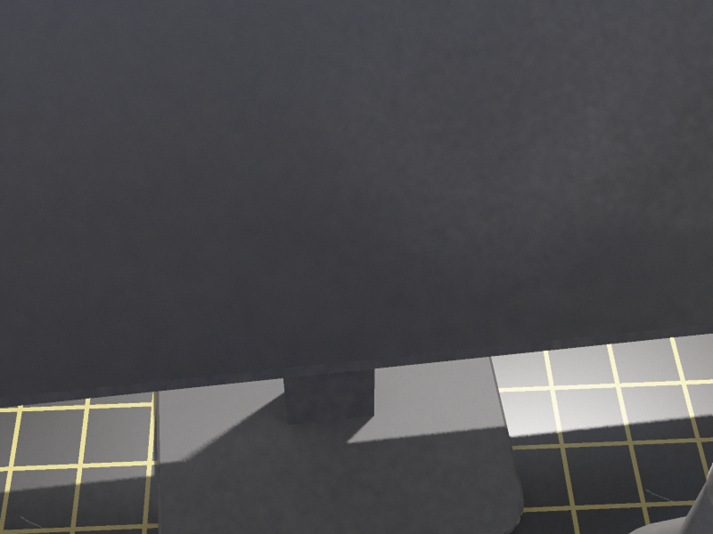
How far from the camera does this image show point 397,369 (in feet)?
2.522

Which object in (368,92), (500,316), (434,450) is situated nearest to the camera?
(368,92)

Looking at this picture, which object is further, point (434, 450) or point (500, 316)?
point (434, 450)

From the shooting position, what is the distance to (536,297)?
65.1 centimetres

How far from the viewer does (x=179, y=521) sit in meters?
0.702

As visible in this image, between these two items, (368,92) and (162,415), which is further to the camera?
(162,415)

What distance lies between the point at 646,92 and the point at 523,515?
0.959 ft

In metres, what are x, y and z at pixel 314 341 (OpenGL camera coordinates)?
(-0.024, -0.042, -0.658)

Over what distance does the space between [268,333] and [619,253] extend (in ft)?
0.639

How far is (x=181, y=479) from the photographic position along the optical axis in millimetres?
720

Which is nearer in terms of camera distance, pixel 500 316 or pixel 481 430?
pixel 500 316

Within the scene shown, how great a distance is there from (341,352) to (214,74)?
8.75 inches

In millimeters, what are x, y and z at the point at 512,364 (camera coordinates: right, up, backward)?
(103, -65, -783)

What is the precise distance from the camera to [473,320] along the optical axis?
66.1 centimetres

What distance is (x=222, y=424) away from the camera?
0.744 meters

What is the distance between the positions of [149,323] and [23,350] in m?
0.070

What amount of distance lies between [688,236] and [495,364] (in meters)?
0.197

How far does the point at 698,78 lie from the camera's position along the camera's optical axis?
534 mm

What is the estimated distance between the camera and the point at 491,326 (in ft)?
2.190

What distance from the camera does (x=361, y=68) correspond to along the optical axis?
50.5 centimetres

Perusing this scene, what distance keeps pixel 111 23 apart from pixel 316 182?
0.428 feet

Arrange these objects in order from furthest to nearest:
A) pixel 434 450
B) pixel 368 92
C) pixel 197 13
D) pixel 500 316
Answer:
pixel 434 450 > pixel 500 316 > pixel 368 92 > pixel 197 13

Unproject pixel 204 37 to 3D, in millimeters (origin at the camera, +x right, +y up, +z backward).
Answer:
(-62, 94, -482)
